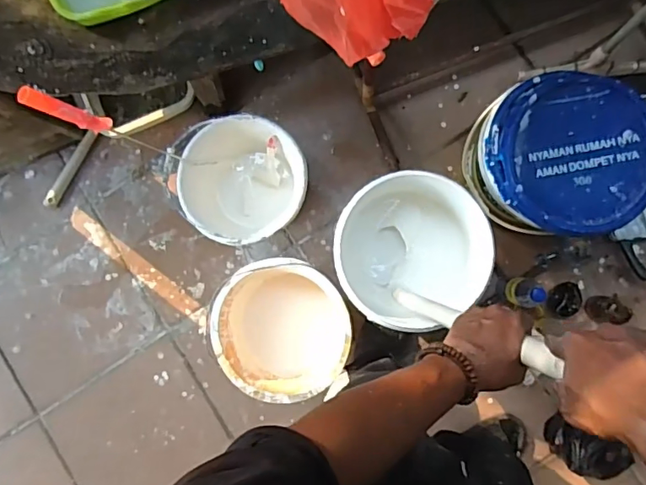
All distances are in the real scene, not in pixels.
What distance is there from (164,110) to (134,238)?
0.344m

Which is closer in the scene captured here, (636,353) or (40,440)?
(636,353)

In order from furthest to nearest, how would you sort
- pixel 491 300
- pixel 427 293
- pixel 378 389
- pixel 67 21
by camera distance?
1. pixel 491 300
2. pixel 427 293
3. pixel 67 21
4. pixel 378 389

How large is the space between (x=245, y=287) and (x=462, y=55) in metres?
0.774

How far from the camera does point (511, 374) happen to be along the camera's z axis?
0.549 metres

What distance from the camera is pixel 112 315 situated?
4.371 ft

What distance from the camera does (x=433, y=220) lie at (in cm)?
116.6

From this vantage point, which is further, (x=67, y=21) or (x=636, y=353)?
(x=67, y=21)

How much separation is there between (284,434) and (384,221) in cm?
80.9

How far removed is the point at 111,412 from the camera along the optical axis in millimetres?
1357

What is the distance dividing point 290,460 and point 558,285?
112.0 centimetres

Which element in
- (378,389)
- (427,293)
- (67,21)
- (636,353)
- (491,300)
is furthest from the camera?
(491,300)

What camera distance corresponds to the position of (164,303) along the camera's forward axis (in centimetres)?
134.0

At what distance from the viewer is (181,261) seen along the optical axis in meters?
1.343

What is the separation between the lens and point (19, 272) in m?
1.352

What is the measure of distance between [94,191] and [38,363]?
1.519 feet

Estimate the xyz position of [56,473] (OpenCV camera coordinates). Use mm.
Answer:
(-675, 585, 1355)

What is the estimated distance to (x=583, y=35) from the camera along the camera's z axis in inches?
51.86

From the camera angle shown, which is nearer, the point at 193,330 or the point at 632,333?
the point at 632,333

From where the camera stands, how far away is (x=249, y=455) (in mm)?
333

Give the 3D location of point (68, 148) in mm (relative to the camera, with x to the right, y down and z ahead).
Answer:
(-673, -250, 1361)

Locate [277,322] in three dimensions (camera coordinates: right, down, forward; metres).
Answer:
(-0.105, 0.186, 1.211)

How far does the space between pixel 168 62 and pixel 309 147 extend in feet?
1.322
